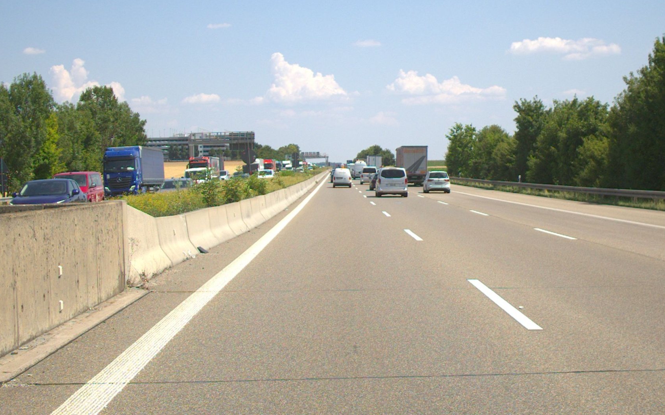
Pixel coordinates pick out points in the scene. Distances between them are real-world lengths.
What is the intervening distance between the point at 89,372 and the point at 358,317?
4.68 meters

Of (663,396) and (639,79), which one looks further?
(639,79)

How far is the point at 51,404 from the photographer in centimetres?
901

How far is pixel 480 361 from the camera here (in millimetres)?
11148

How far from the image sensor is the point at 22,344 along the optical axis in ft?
36.5

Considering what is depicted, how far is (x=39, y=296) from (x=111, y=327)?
1.77 metres

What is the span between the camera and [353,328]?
535 inches

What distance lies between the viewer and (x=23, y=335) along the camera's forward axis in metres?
11.1

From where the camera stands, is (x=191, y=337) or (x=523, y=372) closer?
(x=523, y=372)

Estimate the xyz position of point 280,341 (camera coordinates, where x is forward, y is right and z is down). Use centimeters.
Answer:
(1240, -47, 122)

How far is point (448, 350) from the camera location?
38.7 feet

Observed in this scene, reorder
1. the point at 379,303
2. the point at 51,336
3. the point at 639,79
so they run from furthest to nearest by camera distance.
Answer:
the point at 639,79 → the point at 379,303 → the point at 51,336

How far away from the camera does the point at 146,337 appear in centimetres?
1263

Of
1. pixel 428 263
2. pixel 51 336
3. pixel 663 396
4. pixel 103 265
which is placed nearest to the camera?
pixel 663 396

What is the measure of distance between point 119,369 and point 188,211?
16733 millimetres

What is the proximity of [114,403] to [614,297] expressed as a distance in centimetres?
932

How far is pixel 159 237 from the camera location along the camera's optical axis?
67.6ft

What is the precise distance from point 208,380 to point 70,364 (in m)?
1.35

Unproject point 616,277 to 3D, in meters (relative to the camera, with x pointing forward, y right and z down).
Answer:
(19.80, 4.19, 1.02)

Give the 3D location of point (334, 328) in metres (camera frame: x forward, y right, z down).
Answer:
(13.61, 0.02, 1.21)

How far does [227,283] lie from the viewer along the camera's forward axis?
1873 cm

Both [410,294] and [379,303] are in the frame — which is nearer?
[379,303]

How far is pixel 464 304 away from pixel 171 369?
6.16m
